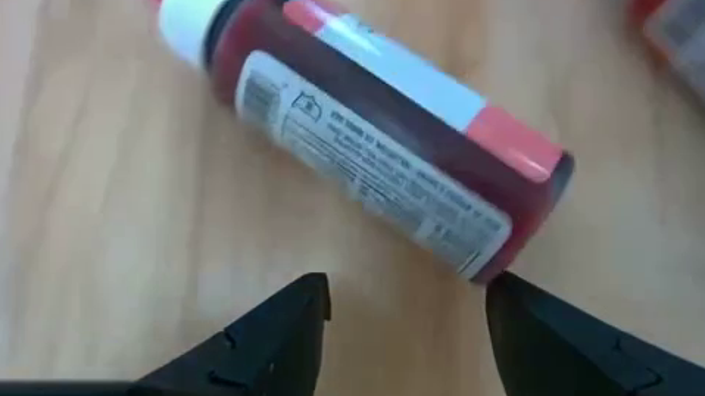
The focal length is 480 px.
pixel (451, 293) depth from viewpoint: 11.8 cm
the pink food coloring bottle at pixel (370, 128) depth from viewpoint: 9.4 cm
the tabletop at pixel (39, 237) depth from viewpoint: 12.9 cm
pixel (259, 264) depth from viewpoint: 12.3 cm
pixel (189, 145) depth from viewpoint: 13.2 cm
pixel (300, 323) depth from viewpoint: 8.2 cm
